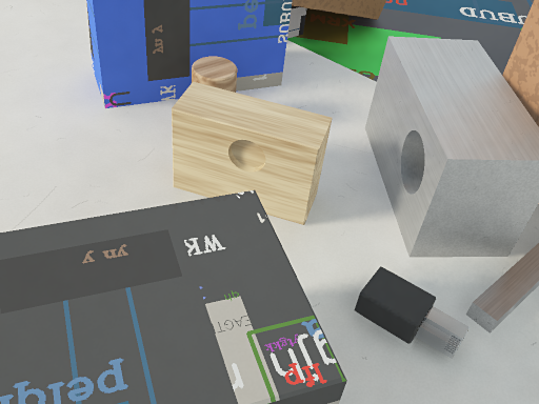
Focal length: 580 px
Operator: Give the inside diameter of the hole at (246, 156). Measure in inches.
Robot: approximately 0.6in
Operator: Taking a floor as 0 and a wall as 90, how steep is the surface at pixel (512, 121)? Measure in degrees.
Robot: approximately 0°
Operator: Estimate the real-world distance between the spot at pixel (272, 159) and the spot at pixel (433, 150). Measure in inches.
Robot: approximately 2.5in
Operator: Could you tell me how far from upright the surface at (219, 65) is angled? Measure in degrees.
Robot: approximately 90°
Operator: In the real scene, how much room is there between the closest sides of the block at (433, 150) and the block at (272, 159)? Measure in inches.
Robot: approximately 1.3in
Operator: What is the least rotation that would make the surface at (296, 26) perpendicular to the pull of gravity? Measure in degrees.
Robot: approximately 90°
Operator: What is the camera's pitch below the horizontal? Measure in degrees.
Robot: approximately 43°
